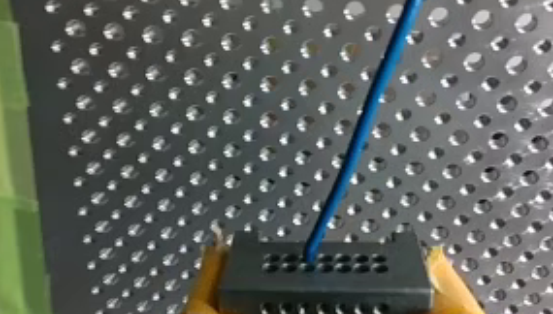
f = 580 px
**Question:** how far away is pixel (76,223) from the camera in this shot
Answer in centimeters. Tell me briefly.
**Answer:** The z-distance from the camera to pixel (76,223) is 36.5 centimeters.

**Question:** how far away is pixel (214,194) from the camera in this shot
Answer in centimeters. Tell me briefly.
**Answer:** The z-distance from the camera to pixel (214,194) is 34.3 centimeters.

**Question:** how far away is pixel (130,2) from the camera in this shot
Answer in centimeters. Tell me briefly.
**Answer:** The z-distance from the camera to pixel (130,2) is 29.8 centimeters.

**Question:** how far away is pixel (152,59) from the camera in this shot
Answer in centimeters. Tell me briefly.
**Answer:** The z-distance from the camera to pixel (152,59) is 30.9 centimeters.

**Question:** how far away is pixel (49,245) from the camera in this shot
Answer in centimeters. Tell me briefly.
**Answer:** The z-distance from the camera to pixel (49,245) is 37.6 centimeters.

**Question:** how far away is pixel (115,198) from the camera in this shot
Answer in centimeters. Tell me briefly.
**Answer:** The z-distance from the camera to pixel (115,198) is 35.2 centimeters.

